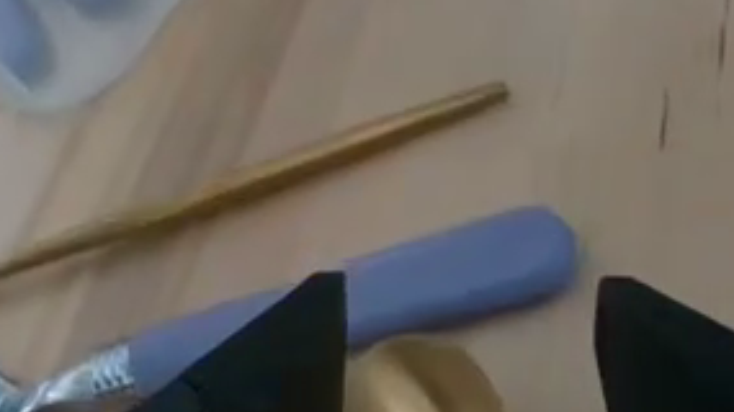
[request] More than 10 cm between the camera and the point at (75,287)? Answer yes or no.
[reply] Yes
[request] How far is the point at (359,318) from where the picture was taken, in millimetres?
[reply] Approx. 158 mm
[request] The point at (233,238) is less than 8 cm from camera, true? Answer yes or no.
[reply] No
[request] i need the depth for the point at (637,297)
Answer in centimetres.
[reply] Approx. 9.6 cm
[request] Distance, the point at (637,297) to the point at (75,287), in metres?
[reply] Approx. 0.135 m
